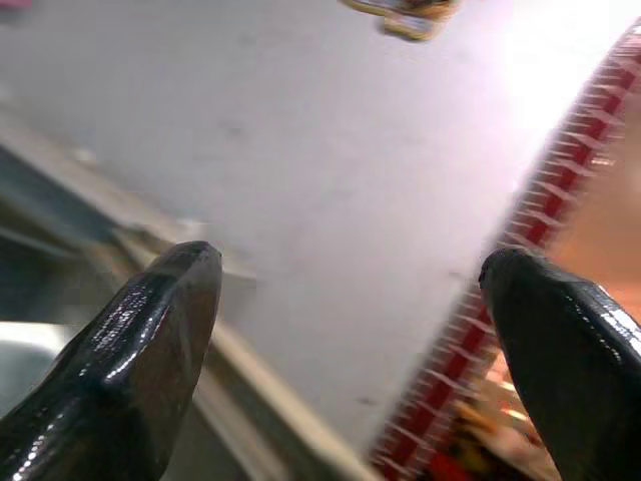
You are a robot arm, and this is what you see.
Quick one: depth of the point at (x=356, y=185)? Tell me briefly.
I'd estimate 81.8 centimetres.
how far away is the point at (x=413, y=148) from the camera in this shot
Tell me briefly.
That's 81.8 centimetres.
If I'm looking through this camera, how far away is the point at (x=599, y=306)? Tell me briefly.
Its depth is about 6.8 centimetres.
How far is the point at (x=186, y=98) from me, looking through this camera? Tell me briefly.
I'd estimate 84.1 centimetres.
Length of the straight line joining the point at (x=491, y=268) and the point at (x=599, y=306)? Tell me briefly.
Looks like 3.0 centimetres.
